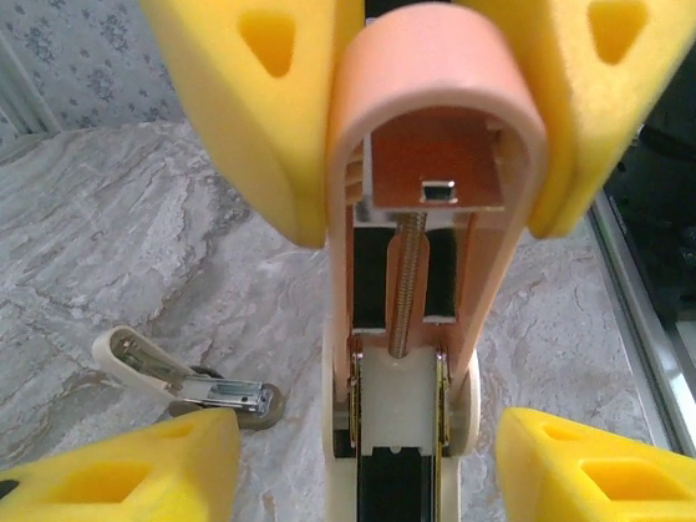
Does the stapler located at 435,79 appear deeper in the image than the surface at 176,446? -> no
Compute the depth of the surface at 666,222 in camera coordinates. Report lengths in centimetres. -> The camera is 33.3 centimetres from the surface at 666,222.
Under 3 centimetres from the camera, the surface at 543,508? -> no
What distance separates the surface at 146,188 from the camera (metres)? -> It's about 0.523 metres away.
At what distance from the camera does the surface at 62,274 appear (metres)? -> Close to 0.439 metres.
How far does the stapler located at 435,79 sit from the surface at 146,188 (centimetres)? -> About 53.4 centimetres.
